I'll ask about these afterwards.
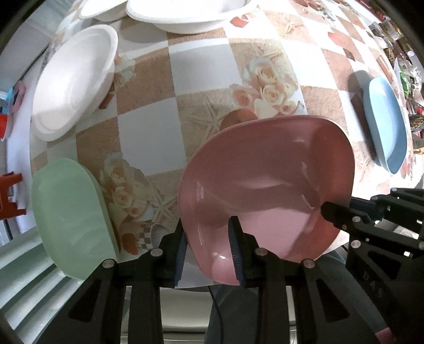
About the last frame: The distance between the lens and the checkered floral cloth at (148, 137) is 0.13 metres.
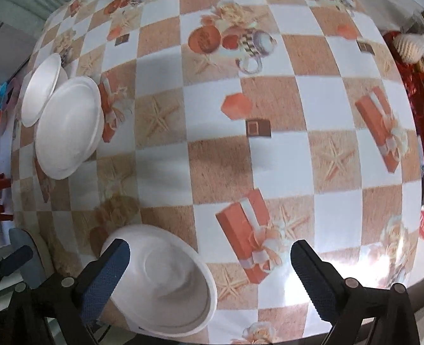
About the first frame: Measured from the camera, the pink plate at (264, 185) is 0.12 metres away.
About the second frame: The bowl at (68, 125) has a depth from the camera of 0.24 metres.
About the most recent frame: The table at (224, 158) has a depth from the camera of 0.20 metres.
